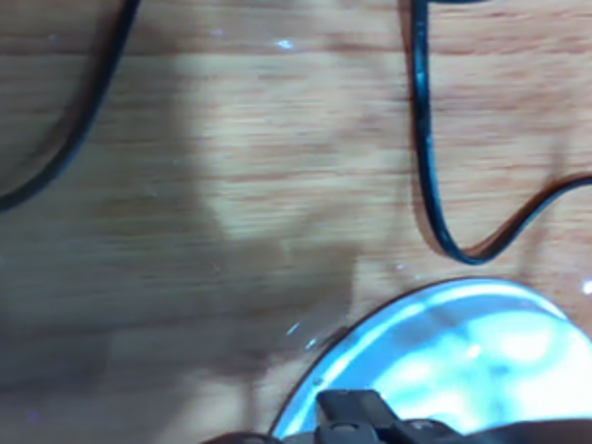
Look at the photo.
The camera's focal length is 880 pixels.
Quick one: pixel 268,18 or pixel 480,328, which is farther out from the camera?
Pixel 480,328
How much farther from the viewer is pixel 538,126 than pixel 90,258 (meters)?
0.070m
please estimate depth for pixel 156,363
Use meters.
0.256m
